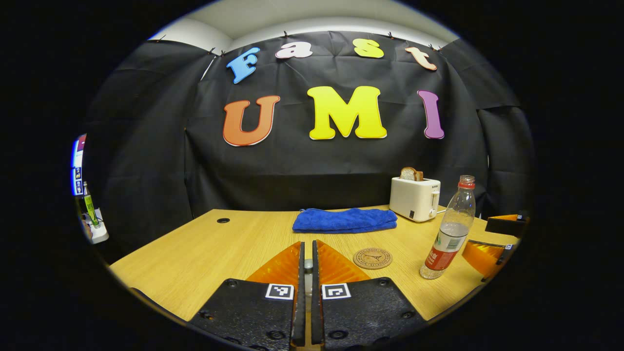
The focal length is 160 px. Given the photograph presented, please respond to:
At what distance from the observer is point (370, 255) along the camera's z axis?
28.8 centimetres

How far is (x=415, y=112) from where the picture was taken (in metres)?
0.551

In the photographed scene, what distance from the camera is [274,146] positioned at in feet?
2.090

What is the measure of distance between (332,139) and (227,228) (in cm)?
55.8

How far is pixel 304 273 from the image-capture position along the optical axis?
0.290 ft

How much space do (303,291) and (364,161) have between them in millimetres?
606

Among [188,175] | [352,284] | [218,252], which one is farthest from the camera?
[188,175]

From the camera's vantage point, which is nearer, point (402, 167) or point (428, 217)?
point (428, 217)

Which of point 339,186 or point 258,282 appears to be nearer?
point 258,282

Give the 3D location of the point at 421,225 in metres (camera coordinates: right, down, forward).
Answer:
(0.366, 0.184, 0.392)

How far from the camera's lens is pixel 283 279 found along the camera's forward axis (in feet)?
0.260

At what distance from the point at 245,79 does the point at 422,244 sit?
1.131m

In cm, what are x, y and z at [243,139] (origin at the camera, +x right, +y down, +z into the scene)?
(-31.3, -19.6, 64.3)

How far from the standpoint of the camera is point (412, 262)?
0.756 feet

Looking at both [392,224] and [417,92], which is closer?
[392,224]

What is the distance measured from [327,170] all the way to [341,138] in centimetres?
16.3

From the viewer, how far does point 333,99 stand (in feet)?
1.976

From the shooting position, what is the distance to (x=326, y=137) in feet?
2.045

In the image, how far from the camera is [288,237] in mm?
408

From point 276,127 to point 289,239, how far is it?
514 mm

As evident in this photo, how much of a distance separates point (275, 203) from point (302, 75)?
720 millimetres

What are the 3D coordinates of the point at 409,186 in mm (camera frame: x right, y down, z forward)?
(342, 39, 458)

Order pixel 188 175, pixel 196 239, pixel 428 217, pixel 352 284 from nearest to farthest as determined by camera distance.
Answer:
pixel 352 284
pixel 196 239
pixel 428 217
pixel 188 175
